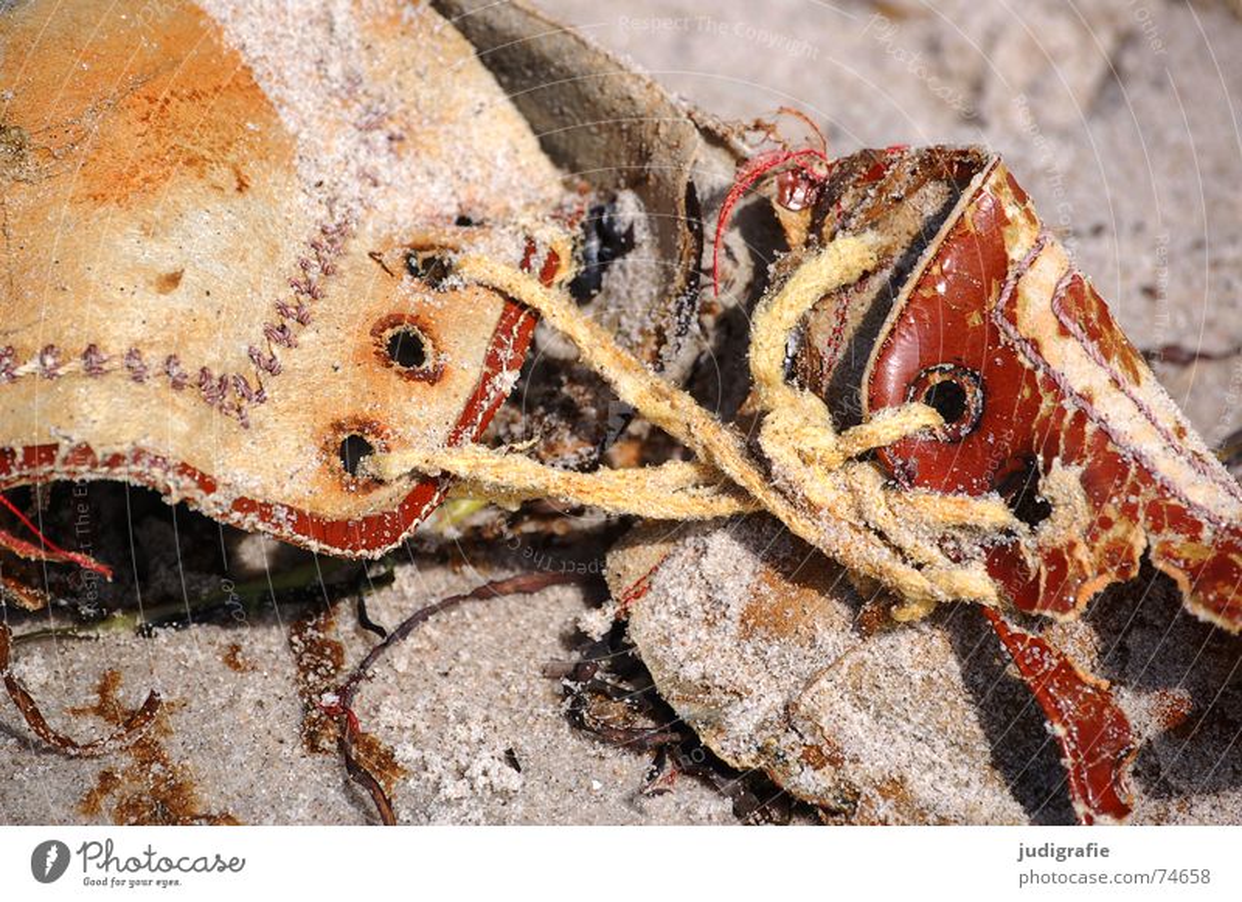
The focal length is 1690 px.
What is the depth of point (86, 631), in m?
0.229
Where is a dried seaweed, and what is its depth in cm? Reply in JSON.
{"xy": [393, 638], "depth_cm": 23.1}
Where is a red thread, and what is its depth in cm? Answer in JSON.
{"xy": [752, 177], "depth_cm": 23.1}
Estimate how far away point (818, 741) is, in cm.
21.5
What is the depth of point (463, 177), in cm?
24.0
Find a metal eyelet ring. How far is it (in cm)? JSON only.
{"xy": [950, 398], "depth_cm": 21.8}
